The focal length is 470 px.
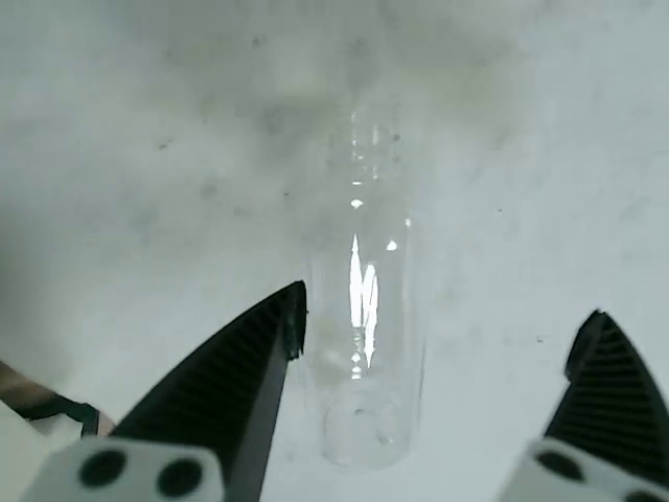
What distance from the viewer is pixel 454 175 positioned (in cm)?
16.3

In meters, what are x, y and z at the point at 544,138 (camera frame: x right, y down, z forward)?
(0.068, -0.038, 0.160)

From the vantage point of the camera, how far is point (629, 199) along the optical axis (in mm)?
170

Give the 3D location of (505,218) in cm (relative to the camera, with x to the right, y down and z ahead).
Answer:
(5.8, -1.2, 17.0)

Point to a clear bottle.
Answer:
(368, 335)

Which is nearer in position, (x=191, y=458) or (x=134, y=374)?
(x=191, y=458)

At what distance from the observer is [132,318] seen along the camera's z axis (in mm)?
178

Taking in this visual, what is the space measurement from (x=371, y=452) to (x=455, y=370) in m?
0.054

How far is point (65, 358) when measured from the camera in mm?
183

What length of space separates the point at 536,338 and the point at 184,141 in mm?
152

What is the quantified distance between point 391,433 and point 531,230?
0.104 meters

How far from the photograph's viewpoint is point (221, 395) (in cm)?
9.4

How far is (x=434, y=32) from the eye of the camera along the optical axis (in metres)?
0.147

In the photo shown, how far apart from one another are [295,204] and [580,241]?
0.106m

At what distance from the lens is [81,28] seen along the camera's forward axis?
142 mm

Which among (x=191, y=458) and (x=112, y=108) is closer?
(x=191, y=458)

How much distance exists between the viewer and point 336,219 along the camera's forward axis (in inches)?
6.57

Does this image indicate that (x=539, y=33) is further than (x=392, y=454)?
No
